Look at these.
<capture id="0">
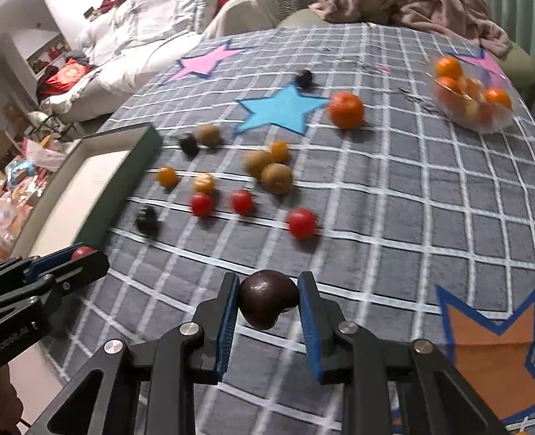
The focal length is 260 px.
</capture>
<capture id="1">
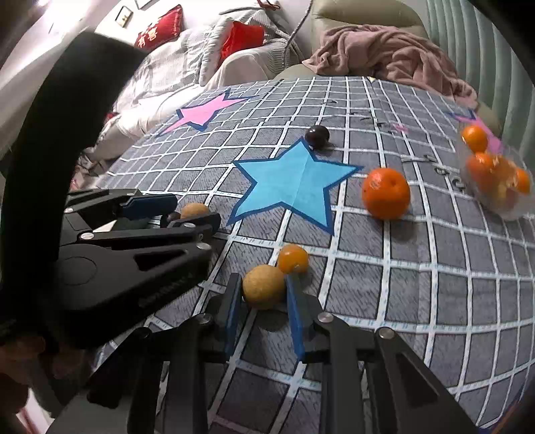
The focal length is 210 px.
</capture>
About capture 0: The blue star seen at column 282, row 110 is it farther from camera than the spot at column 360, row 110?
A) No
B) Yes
B)

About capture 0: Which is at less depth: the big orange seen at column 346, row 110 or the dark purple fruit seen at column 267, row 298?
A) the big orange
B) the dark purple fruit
B)

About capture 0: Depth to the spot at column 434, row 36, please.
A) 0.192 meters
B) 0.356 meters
B)

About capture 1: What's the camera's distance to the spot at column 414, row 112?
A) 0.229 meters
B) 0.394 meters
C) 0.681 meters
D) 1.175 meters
A)

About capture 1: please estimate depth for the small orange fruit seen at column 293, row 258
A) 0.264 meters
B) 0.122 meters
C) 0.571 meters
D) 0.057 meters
B)

